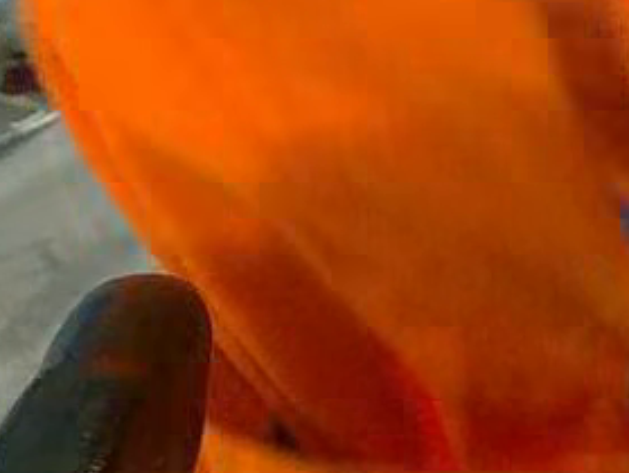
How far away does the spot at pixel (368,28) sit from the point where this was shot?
8.9 centimeters
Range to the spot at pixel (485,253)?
9.9 centimeters
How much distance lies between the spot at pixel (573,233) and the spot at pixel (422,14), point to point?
2.8 centimeters
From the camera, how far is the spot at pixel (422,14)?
8.6 centimeters
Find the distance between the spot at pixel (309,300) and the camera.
11.2 centimeters
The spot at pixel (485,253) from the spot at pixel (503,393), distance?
2.0 centimeters
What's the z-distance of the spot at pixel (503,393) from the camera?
10.8 centimeters
